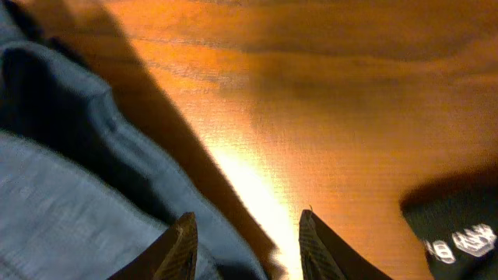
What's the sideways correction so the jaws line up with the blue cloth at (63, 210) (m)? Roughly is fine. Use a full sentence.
The TCP must translate sideways to align with the blue cloth at (63, 210), by 0.12 m to the left.
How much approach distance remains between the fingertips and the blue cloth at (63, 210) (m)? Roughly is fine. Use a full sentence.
The approach-axis offset between the TCP and the blue cloth at (63, 210) is 0.05 m.
